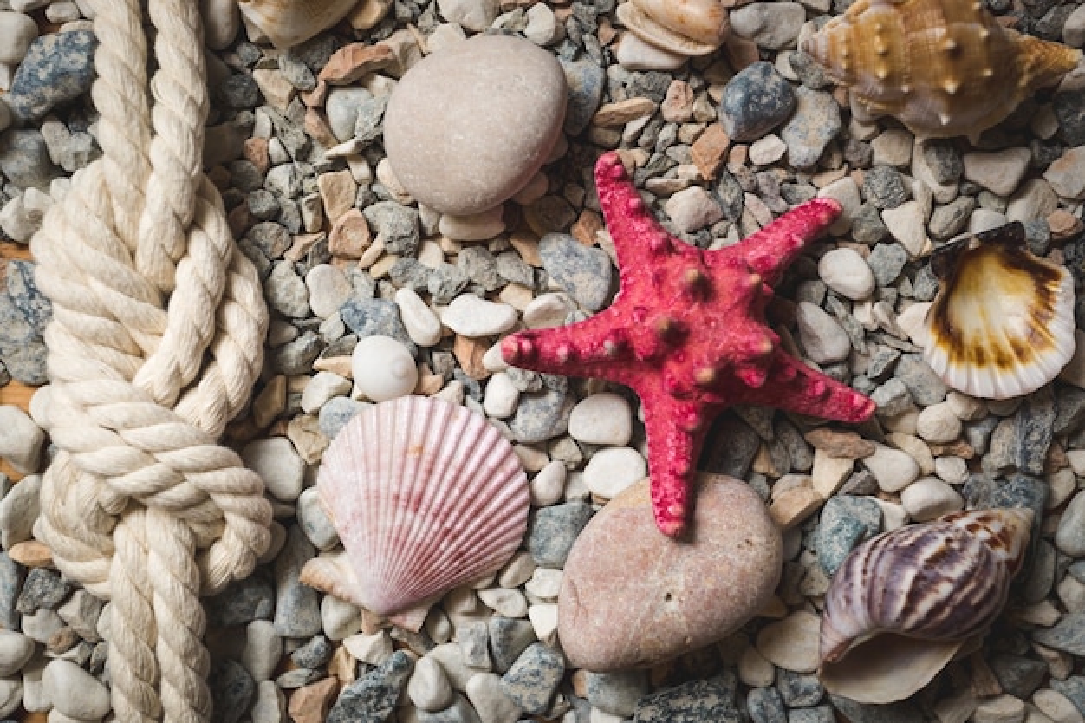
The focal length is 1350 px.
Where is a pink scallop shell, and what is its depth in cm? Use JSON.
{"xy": [422, 500], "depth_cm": 32.8}
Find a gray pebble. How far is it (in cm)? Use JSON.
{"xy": [293, 590], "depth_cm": 33.0}
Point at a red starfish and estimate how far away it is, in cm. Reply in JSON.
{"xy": [688, 333], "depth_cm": 31.0}
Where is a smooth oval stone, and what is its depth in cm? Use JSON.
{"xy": [666, 578], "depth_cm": 31.4}
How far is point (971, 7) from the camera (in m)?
0.311
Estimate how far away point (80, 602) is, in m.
0.326
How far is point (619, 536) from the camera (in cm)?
31.7
